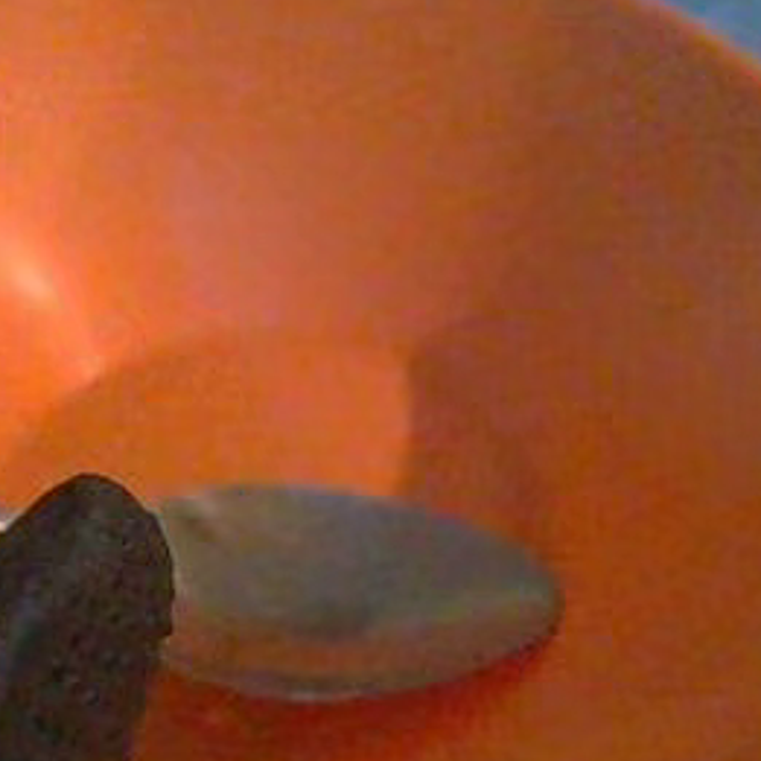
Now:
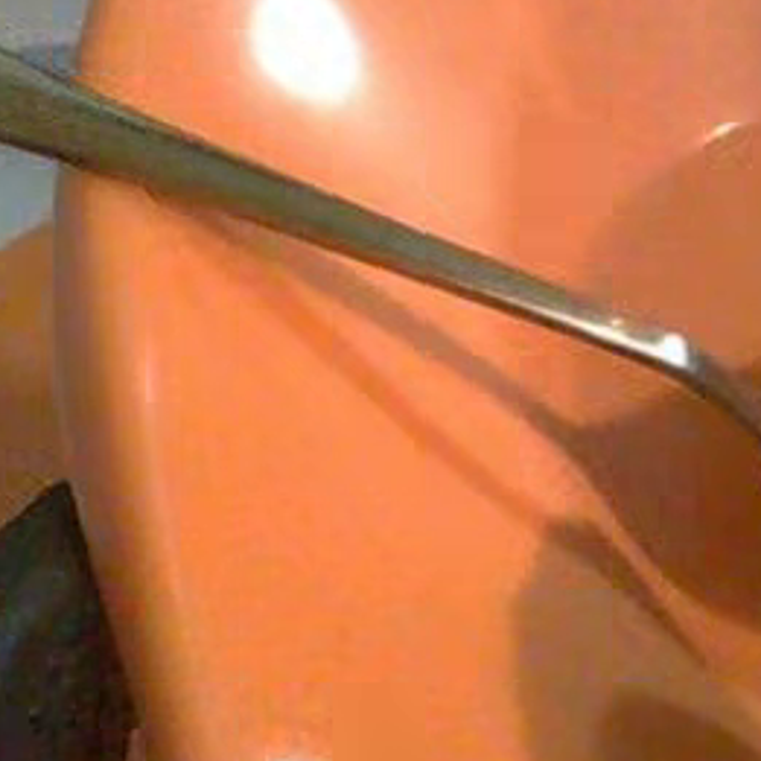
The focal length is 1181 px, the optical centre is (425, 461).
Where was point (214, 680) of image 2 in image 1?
out of view
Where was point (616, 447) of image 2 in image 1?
out of view
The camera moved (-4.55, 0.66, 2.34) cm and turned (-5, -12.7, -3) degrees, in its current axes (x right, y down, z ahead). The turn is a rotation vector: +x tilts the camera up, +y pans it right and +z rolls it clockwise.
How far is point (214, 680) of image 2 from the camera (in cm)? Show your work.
In image 1: out of view, so can't triangulate
Depth: about 7.3 cm
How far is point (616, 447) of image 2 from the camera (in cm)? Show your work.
In image 1: out of view, so can't triangulate
Depth: about 12.4 cm
